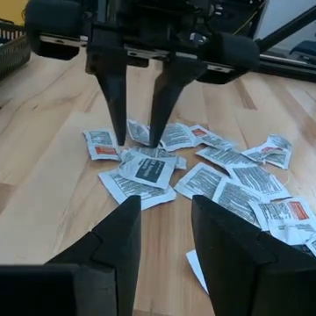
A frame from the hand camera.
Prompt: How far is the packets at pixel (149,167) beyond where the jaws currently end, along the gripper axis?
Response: Something like 0.163m.

